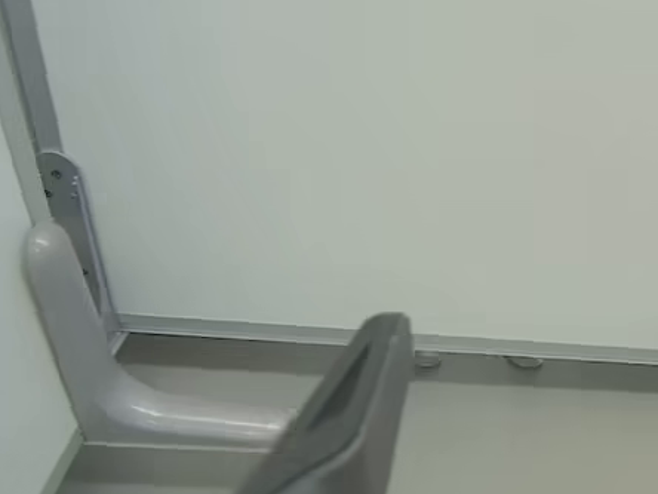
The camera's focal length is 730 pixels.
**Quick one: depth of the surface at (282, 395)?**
0.729 meters

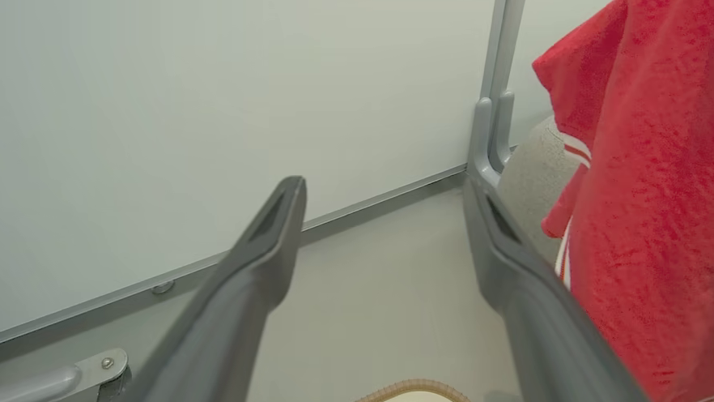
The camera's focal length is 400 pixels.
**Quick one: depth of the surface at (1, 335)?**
0.571 meters

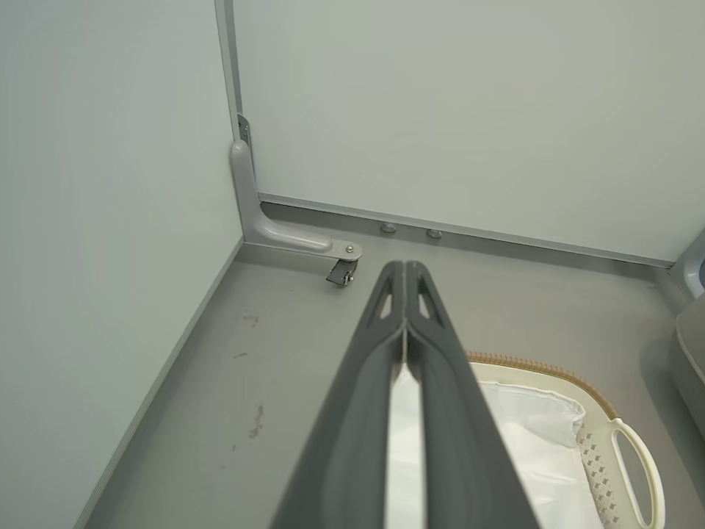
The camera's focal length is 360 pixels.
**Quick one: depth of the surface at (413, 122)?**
0.595 meters

